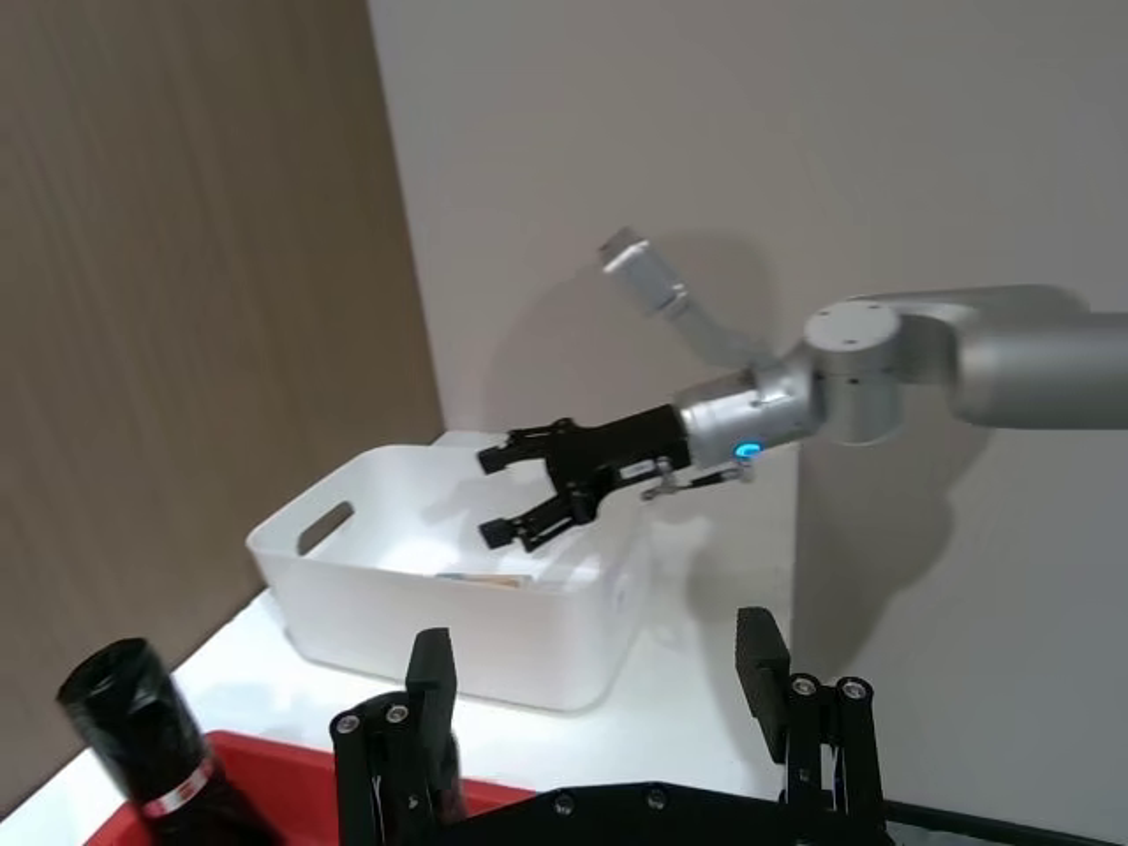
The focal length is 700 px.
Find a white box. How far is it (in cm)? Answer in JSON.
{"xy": [374, 580], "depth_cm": 49.0}
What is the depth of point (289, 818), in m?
0.410
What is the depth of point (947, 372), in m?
0.426
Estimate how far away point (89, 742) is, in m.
0.328
